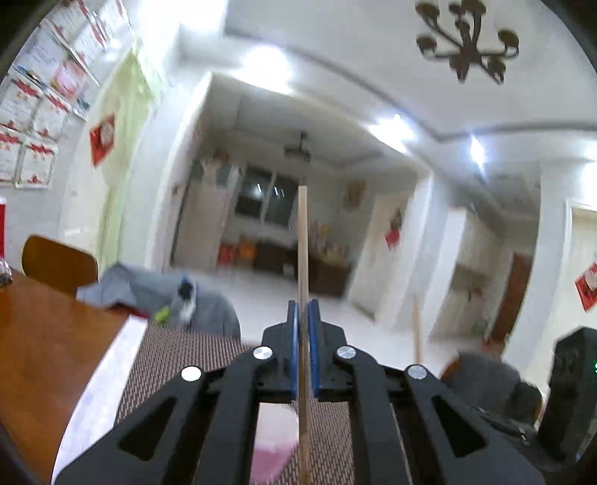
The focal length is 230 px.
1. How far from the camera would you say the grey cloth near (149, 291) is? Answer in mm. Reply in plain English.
In camera coordinates, the grey cloth near (149, 291) has a depth of 568 millimeters.
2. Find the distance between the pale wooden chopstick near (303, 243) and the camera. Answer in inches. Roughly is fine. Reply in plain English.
The estimated depth of the pale wooden chopstick near (303, 243) from the camera is 6 inches.
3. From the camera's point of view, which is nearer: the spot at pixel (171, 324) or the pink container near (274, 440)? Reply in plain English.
Looking at the spot at pixel (171, 324) and the pink container near (274, 440), what sits nearer the lens is the pink container near (274, 440).
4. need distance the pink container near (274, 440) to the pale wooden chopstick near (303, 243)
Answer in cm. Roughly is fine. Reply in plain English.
The direct distance between the pink container near (274, 440) and the pale wooden chopstick near (303, 243) works out to 22 centimeters.
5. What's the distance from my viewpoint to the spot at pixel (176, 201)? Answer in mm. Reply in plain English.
The distance between the lens and the spot at pixel (176, 201) is 2582 millimeters.
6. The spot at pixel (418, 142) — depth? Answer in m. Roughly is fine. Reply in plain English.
From where the picture was taken, the spot at pixel (418, 142) is about 2.44 meters away.
